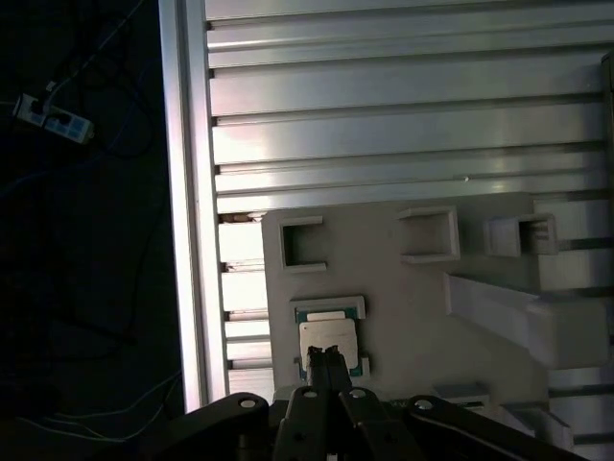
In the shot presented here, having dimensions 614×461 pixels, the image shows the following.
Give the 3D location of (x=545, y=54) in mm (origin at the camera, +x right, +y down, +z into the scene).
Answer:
(195, -149, 305)

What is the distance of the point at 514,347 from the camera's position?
0.302 metres

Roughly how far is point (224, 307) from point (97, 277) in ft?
3.288

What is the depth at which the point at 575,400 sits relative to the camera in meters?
0.306

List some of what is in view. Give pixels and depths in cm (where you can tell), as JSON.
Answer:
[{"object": "cpu", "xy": [329, 339]}, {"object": "grey fixture plate", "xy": [402, 318], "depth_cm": 30.2}]

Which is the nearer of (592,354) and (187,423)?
(187,423)

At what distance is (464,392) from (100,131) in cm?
121.9

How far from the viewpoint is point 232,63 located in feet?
1.019

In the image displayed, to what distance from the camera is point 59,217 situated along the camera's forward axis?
1140 millimetres

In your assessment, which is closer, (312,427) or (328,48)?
(312,427)

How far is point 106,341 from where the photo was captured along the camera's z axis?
1.141 metres

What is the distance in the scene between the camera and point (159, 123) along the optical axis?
3.754ft

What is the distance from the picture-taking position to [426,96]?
12.09 inches

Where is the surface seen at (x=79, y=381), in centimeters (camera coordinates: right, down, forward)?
(-68.8, 43.9, 114.6)

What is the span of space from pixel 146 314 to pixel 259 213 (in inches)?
38.07

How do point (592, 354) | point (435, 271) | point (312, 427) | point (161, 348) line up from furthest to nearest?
point (161, 348) → point (435, 271) → point (592, 354) → point (312, 427)

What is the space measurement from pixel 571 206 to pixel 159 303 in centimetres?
108.1

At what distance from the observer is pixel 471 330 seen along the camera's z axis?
30.2cm
